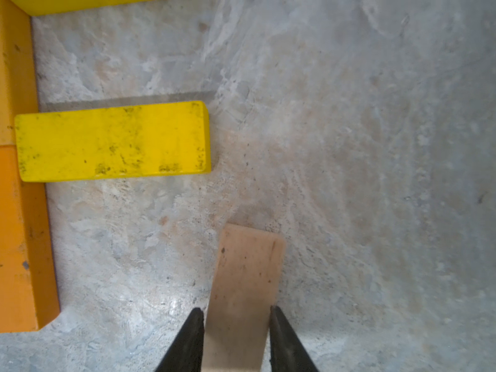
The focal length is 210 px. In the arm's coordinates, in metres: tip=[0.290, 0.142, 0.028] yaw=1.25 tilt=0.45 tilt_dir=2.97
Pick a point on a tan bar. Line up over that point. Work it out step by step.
Tan bar: at (247, 273)
Where the gripper would land: (234, 315)
Offset right in the picture ≈ 0.006 m
Offset up in the picture ≈ 0.018 m
Picture right, in the arm's axes = (cos(yaw), sin(yaw)) = (cos(1.25), sin(1.25)) = (0.315, 0.949)
Picture up, in the arm's axes = (-sin(yaw), cos(yaw)) = (-0.949, 0.315)
Move = offset right × picture right + offset up × picture up = 0.006 × (0.315, 0.949) + 0.018 × (-0.949, 0.315) = (-0.015, 0.011) m
Target = tip + move = (0.290, 0.142) + (-0.015, 0.011) = (0.275, 0.153) m
Length of the move = √((-0.015)² + 0.011²) = 0.019 m
Lined up to begin with (within 0.02 m)? 0.019 < 0.02, so yes
